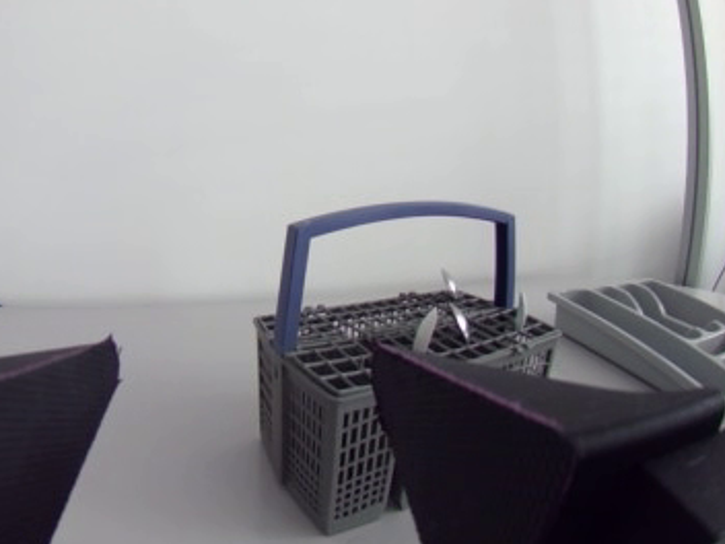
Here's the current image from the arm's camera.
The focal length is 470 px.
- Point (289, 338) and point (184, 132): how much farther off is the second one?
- ~40.0 cm
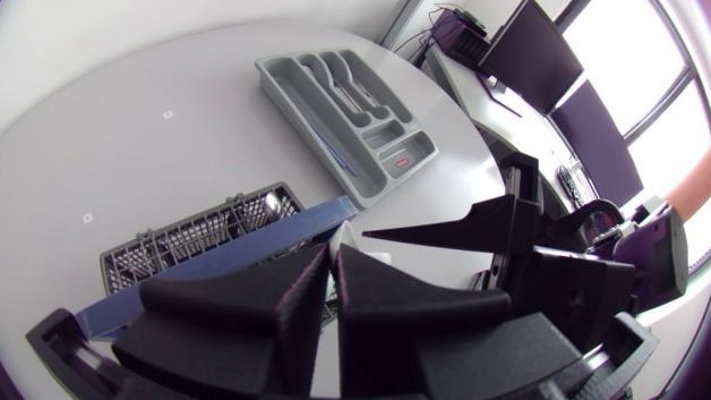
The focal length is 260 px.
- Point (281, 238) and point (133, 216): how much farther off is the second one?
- ~12.4 cm
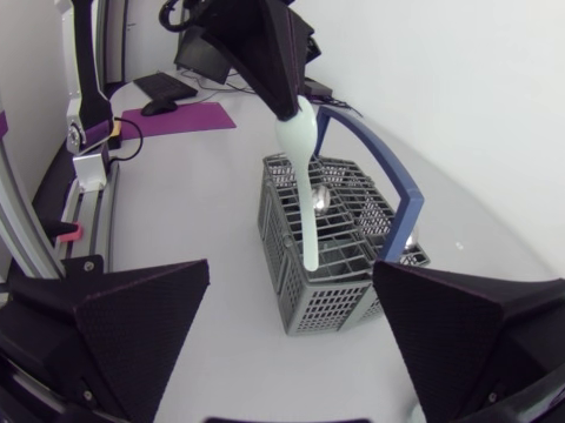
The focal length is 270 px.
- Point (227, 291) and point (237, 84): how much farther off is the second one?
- ~82.5 cm
